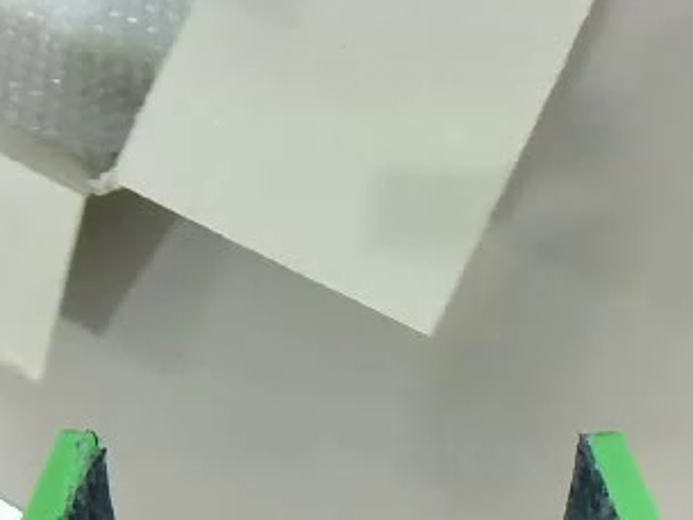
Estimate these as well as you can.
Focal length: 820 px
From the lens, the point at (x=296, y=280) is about 40.6 centimetres away.
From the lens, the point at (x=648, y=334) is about 41.7 centimetres away.
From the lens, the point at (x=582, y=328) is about 41.5 centimetres away.
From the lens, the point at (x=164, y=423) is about 41.5 centimetres away.
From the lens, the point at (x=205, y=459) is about 41.8 centimetres away.
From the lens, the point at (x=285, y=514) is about 42.3 centimetres away.
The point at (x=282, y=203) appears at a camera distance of 31.5 centimetres.
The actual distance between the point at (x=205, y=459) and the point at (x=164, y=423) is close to 2.9 centimetres.
